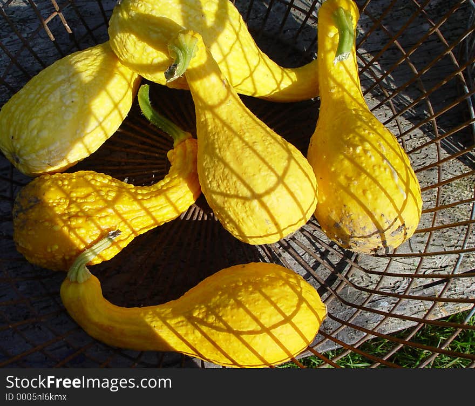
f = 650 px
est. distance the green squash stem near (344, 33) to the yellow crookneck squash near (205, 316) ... 21 centimeters
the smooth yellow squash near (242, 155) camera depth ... 43 centimeters
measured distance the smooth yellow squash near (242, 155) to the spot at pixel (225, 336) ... 12 centimeters
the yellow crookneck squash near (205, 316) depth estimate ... 44 centimeters
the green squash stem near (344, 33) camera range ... 43 centimeters
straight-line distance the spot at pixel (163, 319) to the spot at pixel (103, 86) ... 17 centimeters
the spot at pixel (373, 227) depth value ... 44 centimeters
